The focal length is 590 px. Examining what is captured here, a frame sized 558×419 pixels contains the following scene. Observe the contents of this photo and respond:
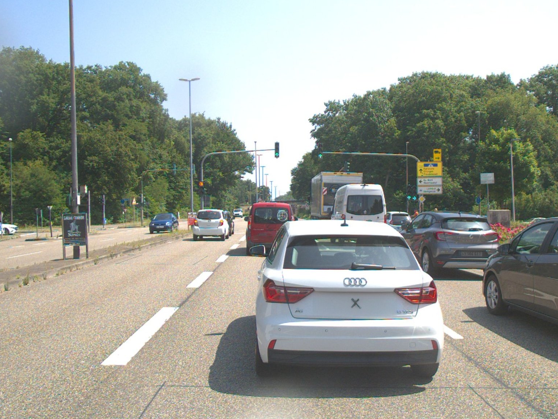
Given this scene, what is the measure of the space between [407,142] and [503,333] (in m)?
70.5

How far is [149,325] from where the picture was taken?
25.8ft

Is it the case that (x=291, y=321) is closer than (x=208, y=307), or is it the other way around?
(x=291, y=321)

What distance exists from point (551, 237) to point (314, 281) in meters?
4.20

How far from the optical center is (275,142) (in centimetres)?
4645

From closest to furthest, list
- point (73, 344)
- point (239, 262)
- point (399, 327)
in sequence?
point (399, 327) < point (73, 344) < point (239, 262)

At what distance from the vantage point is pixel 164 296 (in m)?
10.4

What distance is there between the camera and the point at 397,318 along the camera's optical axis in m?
4.85

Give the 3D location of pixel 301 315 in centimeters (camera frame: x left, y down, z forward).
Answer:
(-18, 84, 487)

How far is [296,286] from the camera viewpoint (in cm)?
488

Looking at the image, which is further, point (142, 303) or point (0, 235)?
point (0, 235)

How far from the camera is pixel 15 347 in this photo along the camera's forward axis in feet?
21.5

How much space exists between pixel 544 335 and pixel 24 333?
255 inches

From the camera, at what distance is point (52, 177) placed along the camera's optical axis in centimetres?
7376

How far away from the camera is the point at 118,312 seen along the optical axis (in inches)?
349

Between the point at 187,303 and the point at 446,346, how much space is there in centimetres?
560

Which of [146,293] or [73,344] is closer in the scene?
[73,344]

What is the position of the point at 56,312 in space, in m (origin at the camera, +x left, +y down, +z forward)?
(3.36, 1.48, 8.92)

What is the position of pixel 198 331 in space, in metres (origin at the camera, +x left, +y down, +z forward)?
(1.01, 1.47, 7.43)

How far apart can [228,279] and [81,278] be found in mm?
3271

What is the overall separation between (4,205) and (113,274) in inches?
2564

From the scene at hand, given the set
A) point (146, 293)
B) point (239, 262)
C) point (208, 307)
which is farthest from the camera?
point (239, 262)

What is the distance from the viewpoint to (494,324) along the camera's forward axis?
8.06 meters
